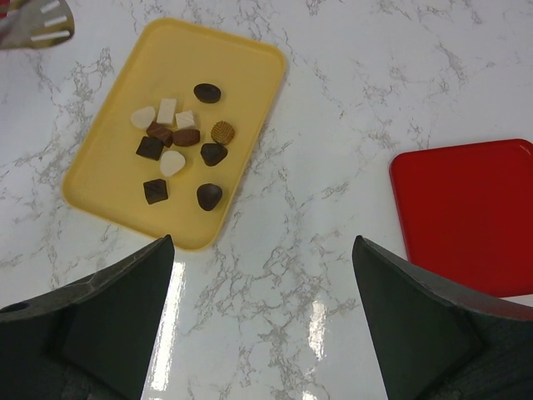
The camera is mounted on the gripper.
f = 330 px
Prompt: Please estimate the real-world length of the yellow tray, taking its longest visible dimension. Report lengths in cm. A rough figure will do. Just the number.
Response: 31

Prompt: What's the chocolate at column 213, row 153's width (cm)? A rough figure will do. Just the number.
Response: 3

